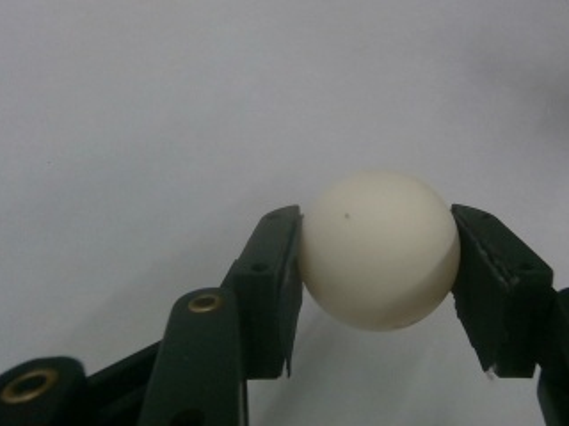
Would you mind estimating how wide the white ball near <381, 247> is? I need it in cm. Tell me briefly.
The physical width of the white ball near <381, 247> comes out to 3.3 cm.

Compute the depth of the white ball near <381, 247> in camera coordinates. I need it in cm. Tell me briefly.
The white ball near <381, 247> sits 7.3 cm from the camera.

